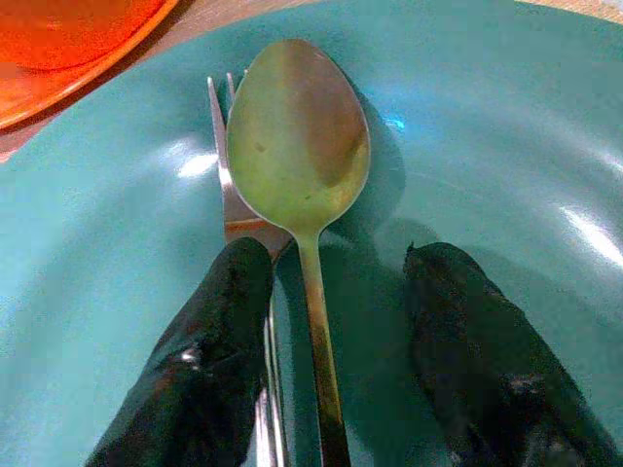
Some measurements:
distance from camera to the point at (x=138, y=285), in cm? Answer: Roughly 11.1 cm.
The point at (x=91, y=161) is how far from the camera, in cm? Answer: Roughly 11.4 cm.
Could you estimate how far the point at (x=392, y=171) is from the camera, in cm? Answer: Around 10.7 cm.
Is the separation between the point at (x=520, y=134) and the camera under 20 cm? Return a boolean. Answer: True
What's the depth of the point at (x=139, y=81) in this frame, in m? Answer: Estimated at 0.114 m.
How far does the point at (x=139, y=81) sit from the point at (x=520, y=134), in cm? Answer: approx 10.6 cm
